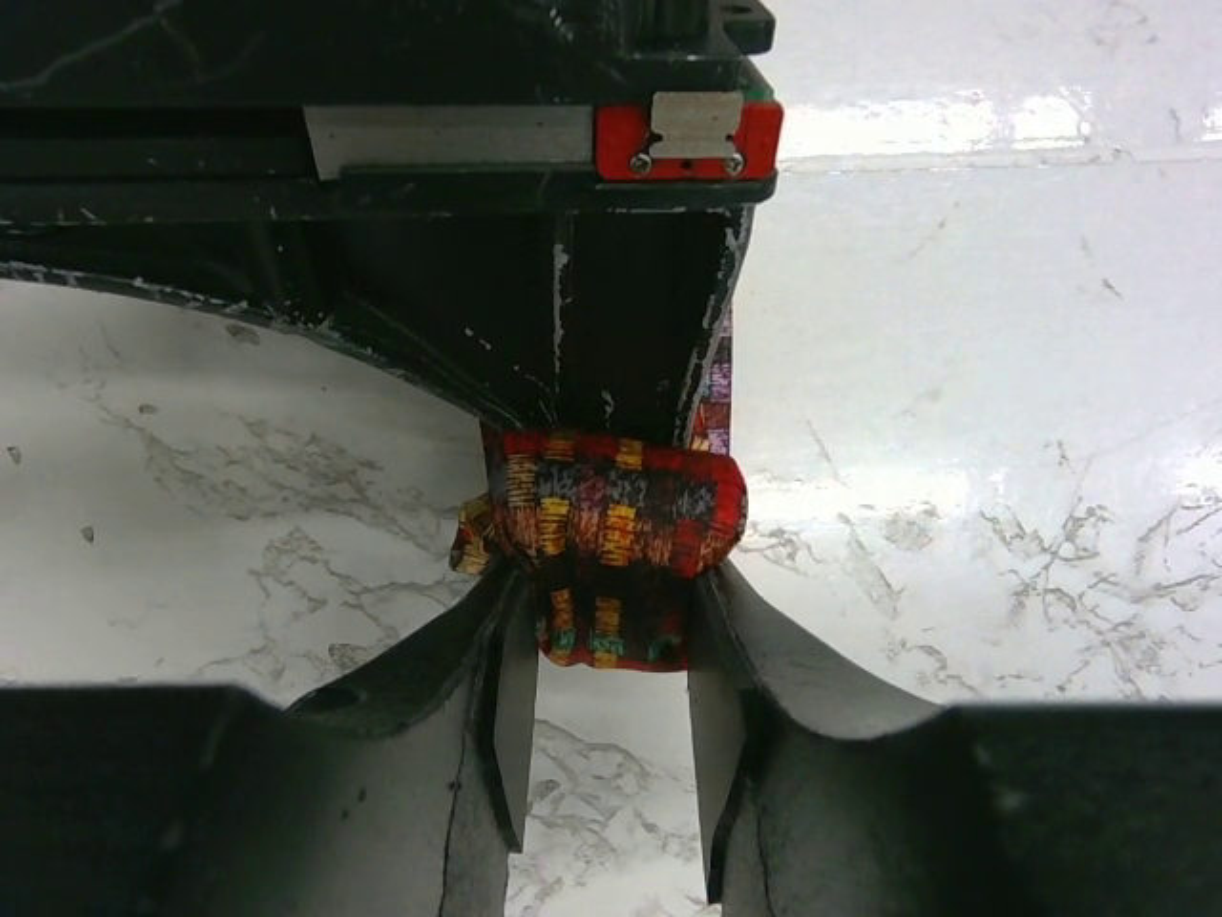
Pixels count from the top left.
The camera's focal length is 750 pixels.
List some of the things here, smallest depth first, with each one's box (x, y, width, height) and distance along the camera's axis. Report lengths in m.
black plastic frame: [0, 0, 773, 109], 0.066 m
black plastic frame: [0, 208, 750, 235], 0.114 m

